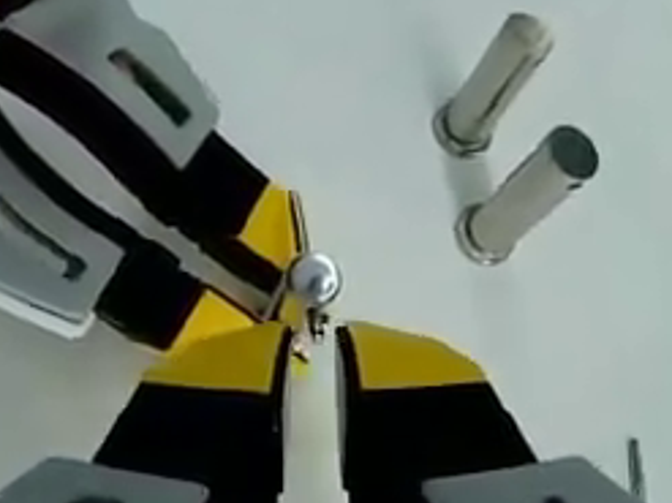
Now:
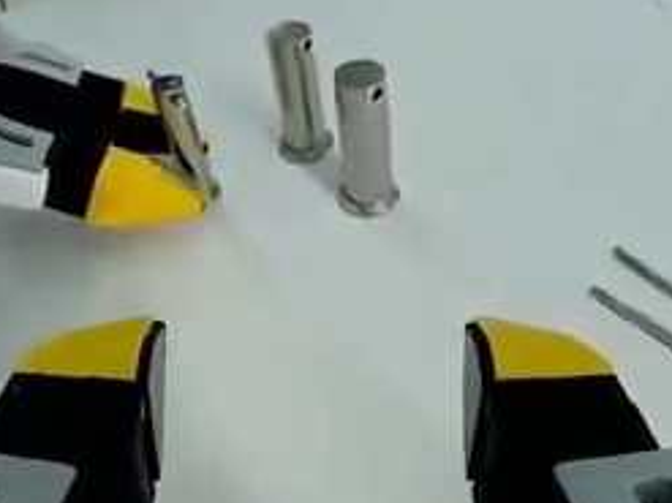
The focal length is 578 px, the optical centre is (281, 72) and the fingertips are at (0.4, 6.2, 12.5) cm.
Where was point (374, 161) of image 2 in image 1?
[516, 221]
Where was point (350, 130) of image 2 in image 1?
[523, 185]
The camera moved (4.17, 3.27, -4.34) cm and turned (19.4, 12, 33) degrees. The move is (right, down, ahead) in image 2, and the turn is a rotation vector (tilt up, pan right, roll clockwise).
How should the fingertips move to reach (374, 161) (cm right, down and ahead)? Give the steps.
Match in image 1: (516, 221)
Lens distortion: too large to triangulate
Depth by eye: about 21.9 cm
Right of the camera = (x - centre x) * depth / focal length = (374 - 281) * 21.9 / 578 = 3.5 cm
Down from the camera = (y - centre y) * depth / focal length = (161 - 72) * 21.9 / 578 = 3.4 cm
From the fingertips = (right, down, depth) - fingertips = (3.5, 3.4, 21.9) - (0.4, 6.2, 12.5) = (3.1, -2.8, 9.4) cm
Between the fingers? no
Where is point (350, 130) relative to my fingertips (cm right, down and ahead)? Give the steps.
Match in image 1: (523, 185)
Lens distortion: too large to triangulate
Depth by eye: about 21.3 cm
Right of the camera = (x - centre x) * depth / focal length = (350 - 281) * 21.3 / 578 = 2.5 cm
Down from the camera = (y - centre y) * depth / focal length = (130 - 72) * 21.3 / 578 = 2.1 cm
From the fingertips = (right, down, depth) - fingertips = (2.5, 2.1, 21.3) - (0.4, 6.2, 12.5) = (2.1, -4.1, 8.8) cm
Between the fingers? no
